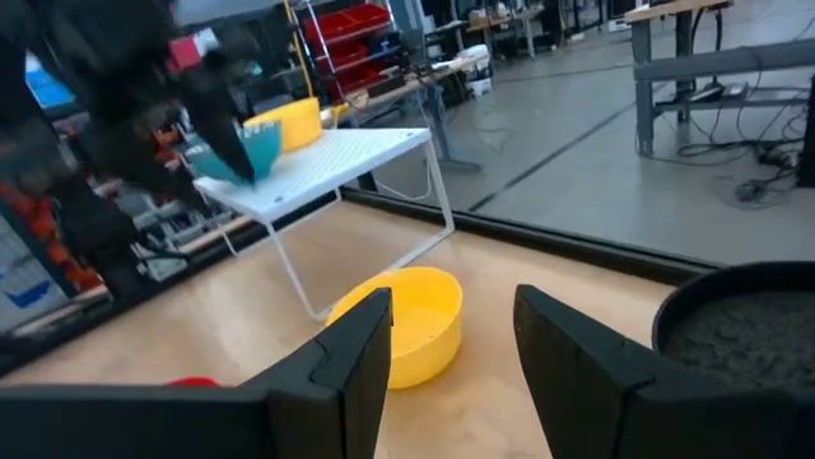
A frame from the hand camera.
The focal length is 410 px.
In the approach direction, what's the distance between the fingertips and the yellow bowl @ (425, 288)? A rough figure will do.
About 0.25 m.
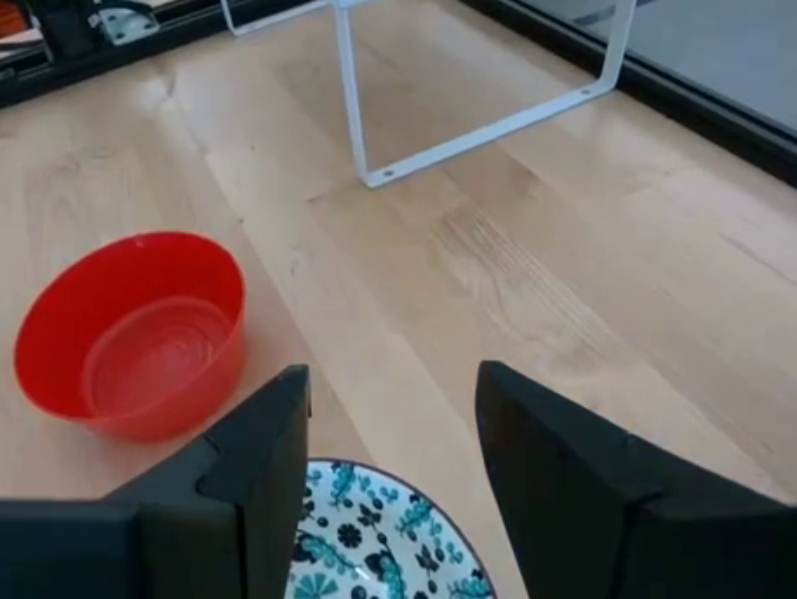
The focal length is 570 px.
In the approach direction, what's the distance between the fingertips and the red bowl @ (131, 343)? A rough figure will do.
About 0.20 m.
